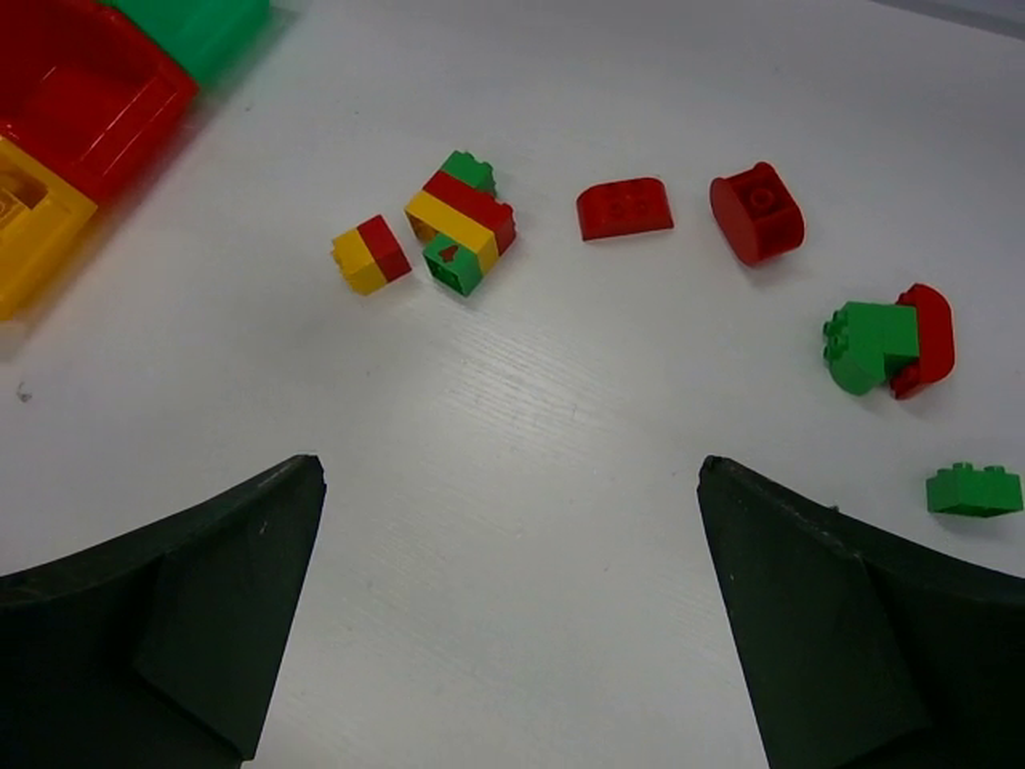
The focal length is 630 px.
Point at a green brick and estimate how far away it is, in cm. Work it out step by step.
Position in the image: (454, 263)
Opposite edges: (426, 247), (480, 281)
Size in pixels = √((480 - 426)² + (281 - 247)²) = 64 px
True size ≈ 4.2 cm
Depth = focal length · true size / size in pixels = 630 · 4.2 / 64 = 41.3 cm
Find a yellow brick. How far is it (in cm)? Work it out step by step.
Position in the image: (433, 217)
Opposite edges: (407, 206), (497, 260)
Size in pixels = √((497 - 407)² + (260 - 206)²) = 105 px
True size ≈ 7.0 cm
Depth = focal length · true size / size in pixels = 630 · 7.0 / 105 = 42.0 cm
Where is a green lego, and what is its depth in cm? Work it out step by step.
Position in the image: (870, 337)
Opposite edges: (871, 305), (871, 388)
Size in pixels = 388 - 305 = 83 px
True size ≈ 4.8 cm
Depth = focal length · true size / size in pixels = 630 · 4.8 / 83 = 36.4 cm
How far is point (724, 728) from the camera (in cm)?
32.7
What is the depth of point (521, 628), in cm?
35.3
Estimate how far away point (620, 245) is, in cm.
42.8
